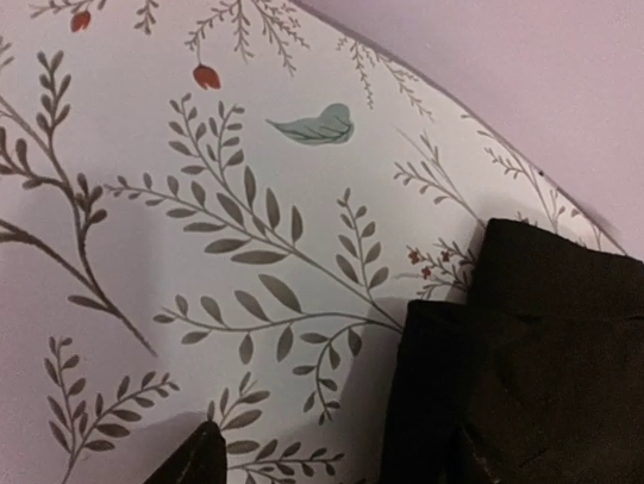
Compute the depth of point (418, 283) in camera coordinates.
~13.1 centimeters
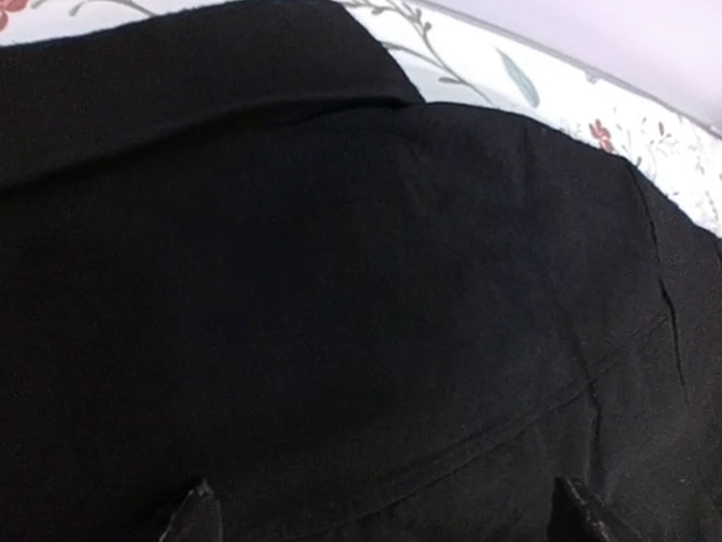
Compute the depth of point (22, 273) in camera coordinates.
~7.9 centimeters
